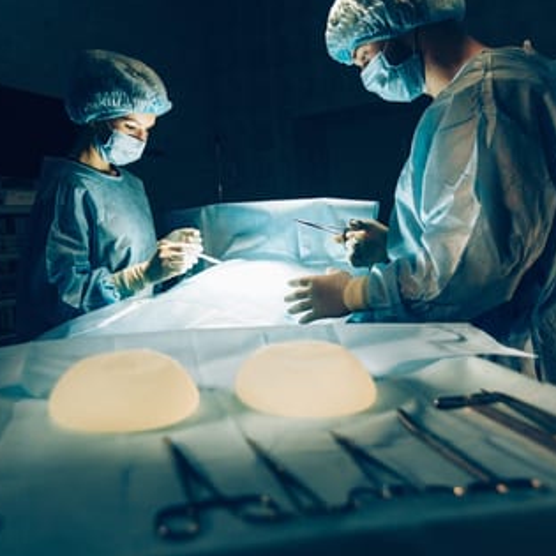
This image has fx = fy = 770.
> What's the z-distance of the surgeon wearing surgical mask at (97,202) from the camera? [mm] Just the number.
2159
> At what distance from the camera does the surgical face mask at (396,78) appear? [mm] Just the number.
1680
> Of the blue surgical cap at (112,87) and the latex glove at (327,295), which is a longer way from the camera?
blue surgical cap
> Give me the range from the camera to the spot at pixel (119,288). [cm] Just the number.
206.4
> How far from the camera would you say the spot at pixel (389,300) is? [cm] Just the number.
142.8
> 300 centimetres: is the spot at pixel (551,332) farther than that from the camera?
No
